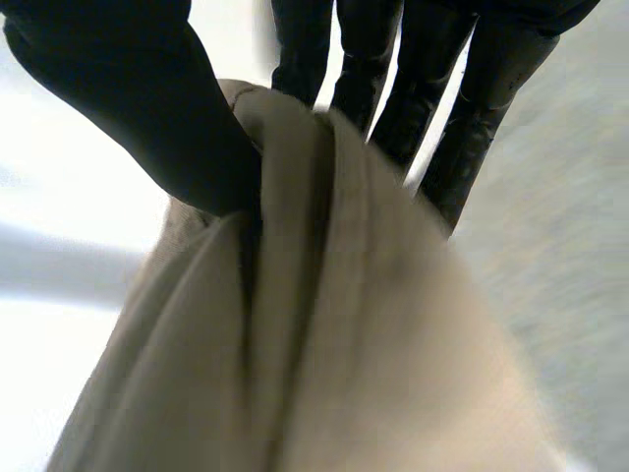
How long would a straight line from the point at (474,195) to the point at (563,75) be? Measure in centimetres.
26cm

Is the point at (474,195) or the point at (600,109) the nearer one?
the point at (600,109)

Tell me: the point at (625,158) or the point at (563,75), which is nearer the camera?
the point at (625,158)

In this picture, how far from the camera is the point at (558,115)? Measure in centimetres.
67cm

